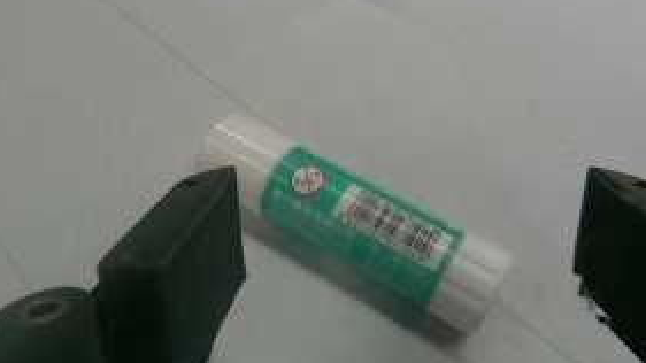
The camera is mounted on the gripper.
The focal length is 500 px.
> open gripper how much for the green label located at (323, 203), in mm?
Something like 23 millimeters.
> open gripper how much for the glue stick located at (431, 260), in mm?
Something like 24 millimeters.
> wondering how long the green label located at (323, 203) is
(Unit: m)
Best guess, 0.055 meters.
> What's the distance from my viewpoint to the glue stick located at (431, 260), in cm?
I'd say 13.3 centimeters.
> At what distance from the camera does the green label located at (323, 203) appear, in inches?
Around 5.6 inches.
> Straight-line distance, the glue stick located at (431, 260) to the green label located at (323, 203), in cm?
Best guess: 3.4 centimeters.
